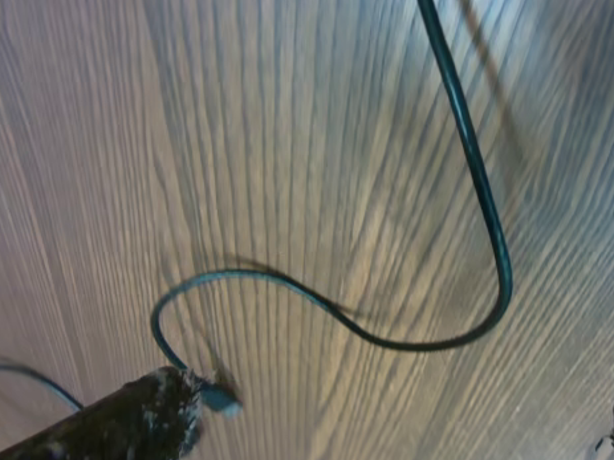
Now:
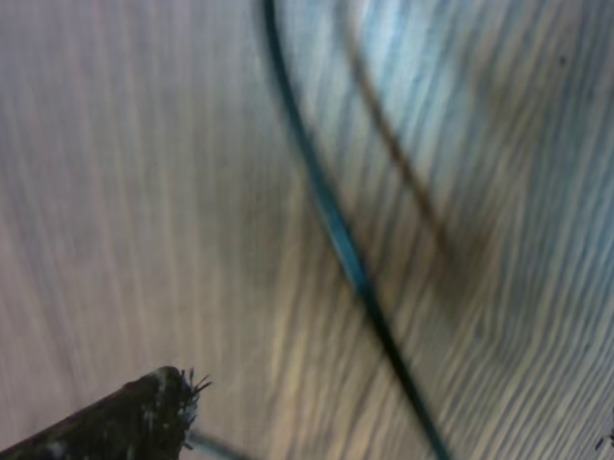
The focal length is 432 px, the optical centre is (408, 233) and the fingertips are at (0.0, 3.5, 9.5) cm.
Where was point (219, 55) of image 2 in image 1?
out of view
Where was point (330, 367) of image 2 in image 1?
[404, 223]
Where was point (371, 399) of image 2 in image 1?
[435, 250]
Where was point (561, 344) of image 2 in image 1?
[594, 208]
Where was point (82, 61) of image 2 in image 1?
out of view
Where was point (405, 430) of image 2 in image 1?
[458, 279]
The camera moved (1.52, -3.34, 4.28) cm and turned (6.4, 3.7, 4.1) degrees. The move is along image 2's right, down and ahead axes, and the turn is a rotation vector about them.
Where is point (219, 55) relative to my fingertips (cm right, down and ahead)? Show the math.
Same point in image 1: out of view, so can't triangulate
Depth by eye ~ 13.4 cm
Right of the camera = (x - centre x) * depth / focal length = (219 - 408) * 13.4 / 432 = -5.9 cm
Down from the camera = (y - centre y) * depth / focal length = (55 - 233) * 13.4 / 432 = -5.5 cm
Offset = (right, down, depth) - fingertips = (-5.9, -5.5, 13.4) - (0.0, 3.5, 9.5) = (-5.9, -9.0, 3.9) cm
If I closed now, would that point be between the fingertips? no
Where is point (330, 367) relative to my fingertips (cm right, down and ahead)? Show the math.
Same point in image 1: (404, 223)
Lens distortion: small
With the camera's turn undone = (404, 223) rotated by (-6.4, -3.7, -4.1) degrees = (377, 273)
Shift in y = 273 - 367 = -94 px
Pixels from centre = 273 - 233 = 40 px
Depth = (focal length * move down - pixels from centre * move ahead) / shift = (432 * (-3.34) - 40 * 4.28) / (-94) = (-1442.88 - 171.2) / (-94) = -1614.08 / (-94) = 17.2 cm
Right of the camera = (x - centre x) * depth / focal length = (330 - 408) * 17.2 / 432 = -3.1 cm
Down from the camera = (y - centre y) * depth / focal length = (367 - 233) * 17.2 / 432 = 5.3 cm
Offset = (right, down, depth) - fingertips = (-3.1, 5.3, 17.2) - (0.0, 3.5, 9.5) = (-3.1, 1.8, 7.7) cm
If I closed now, would that point be between the fingertips? no
